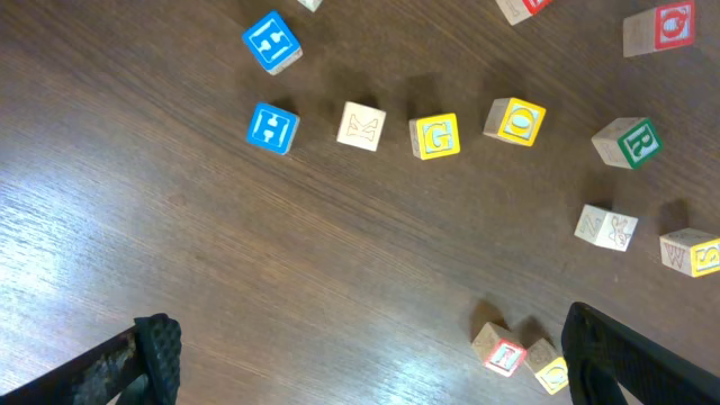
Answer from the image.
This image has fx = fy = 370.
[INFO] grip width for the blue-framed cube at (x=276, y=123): 33 millimeters
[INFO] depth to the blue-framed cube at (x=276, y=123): 266 millimeters
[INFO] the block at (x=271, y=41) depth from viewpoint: 254 millimeters
